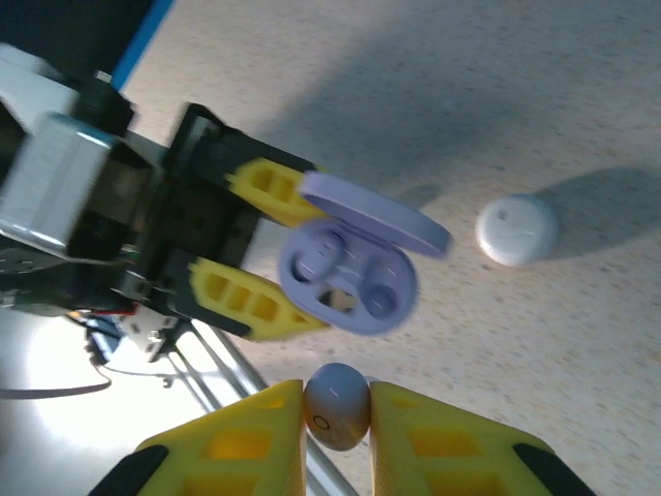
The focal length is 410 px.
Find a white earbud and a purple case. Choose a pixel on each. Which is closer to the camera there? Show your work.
White earbud: pixel (336, 393), depth ~ 8.6 cm
Purple case: pixel (349, 253), depth ~ 16.4 cm
Comparison: 8.6 < 16.4
Closer to the camera: white earbud
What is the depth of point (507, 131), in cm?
30.0
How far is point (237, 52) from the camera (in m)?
0.47
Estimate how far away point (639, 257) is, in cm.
24.5
